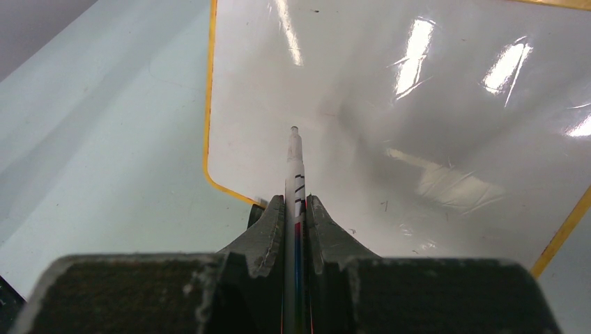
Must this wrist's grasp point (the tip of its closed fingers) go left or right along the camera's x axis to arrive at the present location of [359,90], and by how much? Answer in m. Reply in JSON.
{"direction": "right", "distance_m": 0.046}

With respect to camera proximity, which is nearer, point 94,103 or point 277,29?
point 277,29

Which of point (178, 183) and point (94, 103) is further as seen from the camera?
point (94, 103)

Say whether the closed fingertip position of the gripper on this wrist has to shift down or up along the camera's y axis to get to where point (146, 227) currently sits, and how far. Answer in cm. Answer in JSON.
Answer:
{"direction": "down", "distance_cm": 4.9}

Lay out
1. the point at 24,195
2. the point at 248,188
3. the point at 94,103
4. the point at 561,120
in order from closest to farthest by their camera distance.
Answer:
the point at 561,120 → the point at 248,188 → the point at 24,195 → the point at 94,103

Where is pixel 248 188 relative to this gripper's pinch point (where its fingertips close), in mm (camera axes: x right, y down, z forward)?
(-49, 3, 149)

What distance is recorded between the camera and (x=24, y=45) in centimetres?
53.7

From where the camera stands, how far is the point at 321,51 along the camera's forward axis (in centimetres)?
22.5

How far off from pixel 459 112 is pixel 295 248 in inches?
6.14

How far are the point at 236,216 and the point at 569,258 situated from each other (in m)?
0.309

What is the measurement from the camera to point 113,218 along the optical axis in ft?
1.129

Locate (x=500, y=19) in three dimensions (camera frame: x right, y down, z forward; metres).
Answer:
(0.118, -0.087, 0.173)

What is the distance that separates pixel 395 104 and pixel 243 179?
16.0cm

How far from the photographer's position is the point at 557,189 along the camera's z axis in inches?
7.37

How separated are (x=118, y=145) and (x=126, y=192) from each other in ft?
0.252

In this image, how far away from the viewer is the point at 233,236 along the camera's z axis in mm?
312

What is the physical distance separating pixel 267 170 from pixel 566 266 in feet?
0.895

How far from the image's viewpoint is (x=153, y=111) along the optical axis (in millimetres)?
415

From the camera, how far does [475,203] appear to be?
0.692 ft

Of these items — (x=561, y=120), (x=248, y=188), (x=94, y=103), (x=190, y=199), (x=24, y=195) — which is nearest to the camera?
(x=561, y=120)

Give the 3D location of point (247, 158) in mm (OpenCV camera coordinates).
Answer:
(-49, -10, 287)

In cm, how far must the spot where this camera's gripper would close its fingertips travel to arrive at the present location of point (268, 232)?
5.5

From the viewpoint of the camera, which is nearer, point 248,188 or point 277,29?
point 277,29

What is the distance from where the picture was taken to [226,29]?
0.252m

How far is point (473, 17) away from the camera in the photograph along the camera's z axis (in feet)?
0.584

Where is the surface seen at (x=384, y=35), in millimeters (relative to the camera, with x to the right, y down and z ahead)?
(59, -91, 202)

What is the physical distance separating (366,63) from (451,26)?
57mm
